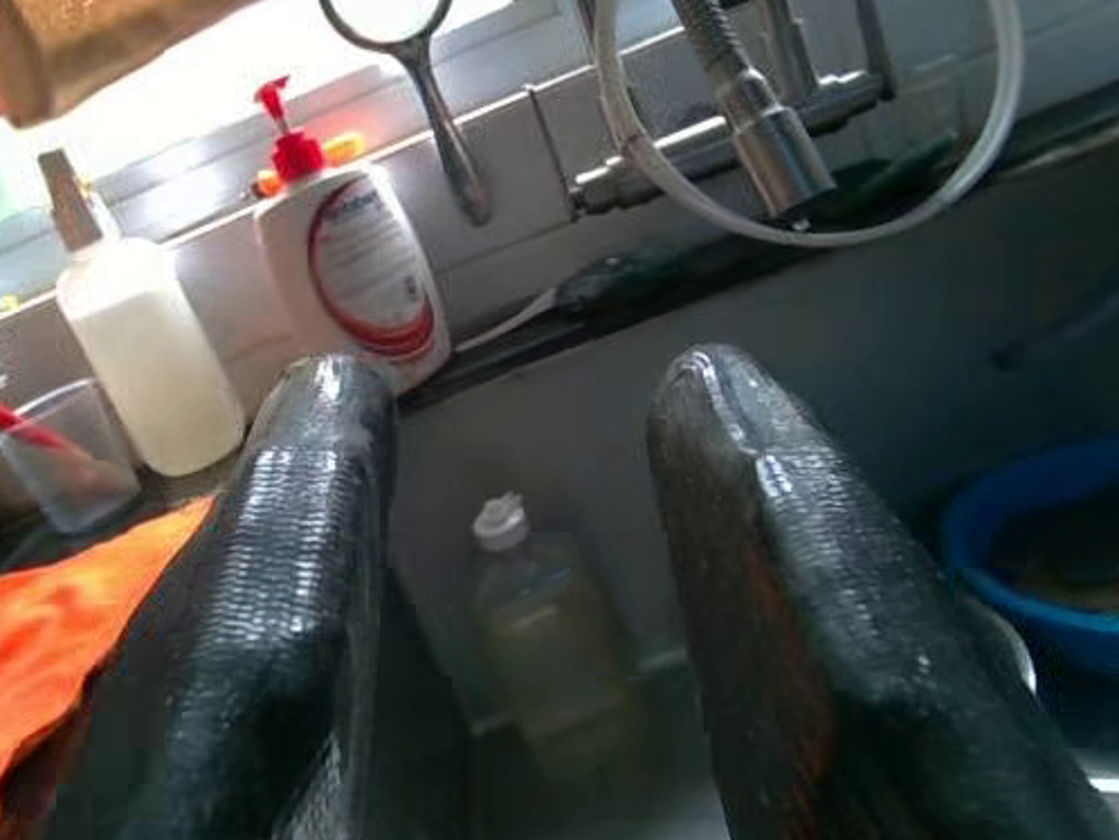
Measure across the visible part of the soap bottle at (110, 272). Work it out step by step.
Physical span ≈ 19.6 cm
Edges: (52, 156), (207, 466)
Span in pixels = √((207 − 52)² + (466 − 156)²) = 347 px
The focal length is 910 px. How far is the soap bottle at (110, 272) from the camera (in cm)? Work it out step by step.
Distance = focal length × physical span ÷ span in pixels = 910 × 19.6 ÷ 347 = 51.4 cm
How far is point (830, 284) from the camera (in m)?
0.495
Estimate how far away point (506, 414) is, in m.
0.516
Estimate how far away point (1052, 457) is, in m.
0.504
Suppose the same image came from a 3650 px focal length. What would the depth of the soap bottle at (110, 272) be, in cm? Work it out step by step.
Distance = focal length × physical span ÷ span in pixels = 3650 × 19.6 ÷ 347 = 206.2 cm
